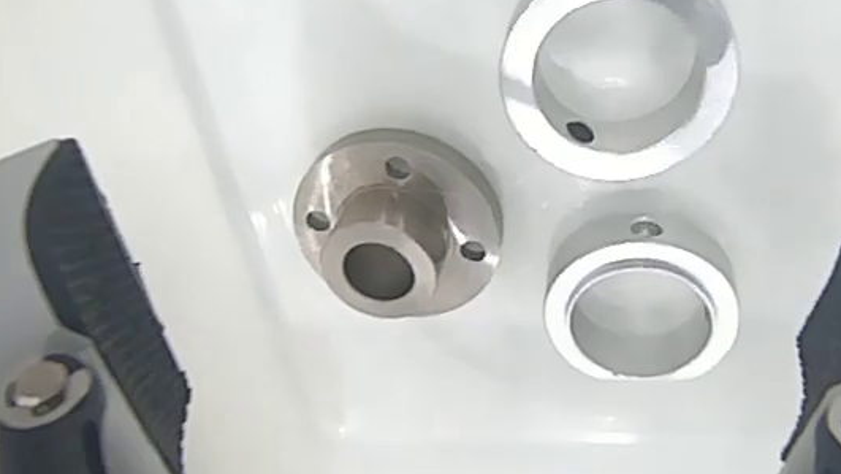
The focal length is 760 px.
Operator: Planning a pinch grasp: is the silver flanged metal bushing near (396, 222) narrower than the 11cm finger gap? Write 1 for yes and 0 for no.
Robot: 1
